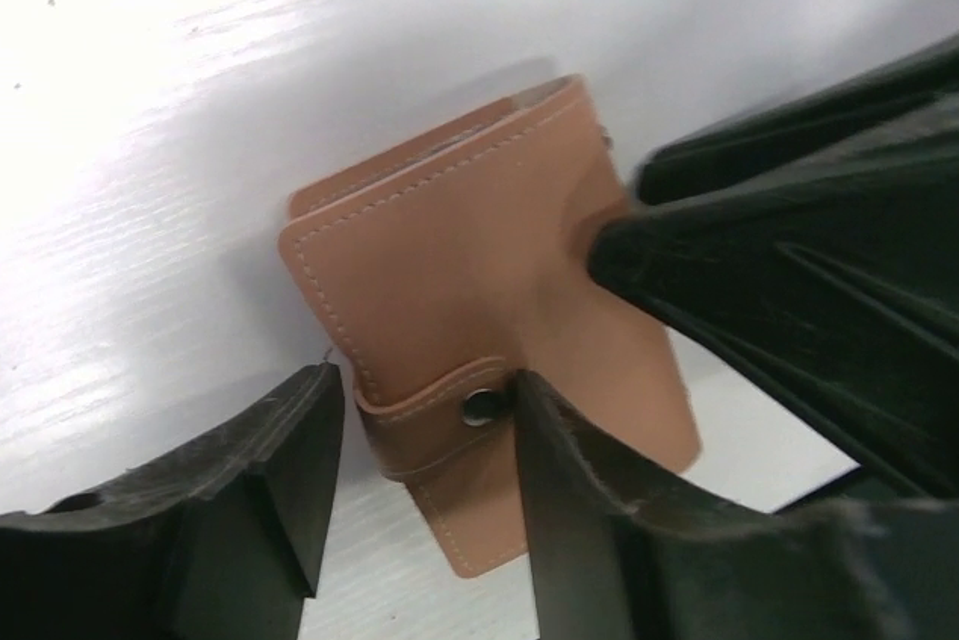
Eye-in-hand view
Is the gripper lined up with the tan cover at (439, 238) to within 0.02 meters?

no

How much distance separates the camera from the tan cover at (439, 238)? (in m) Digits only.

0.13

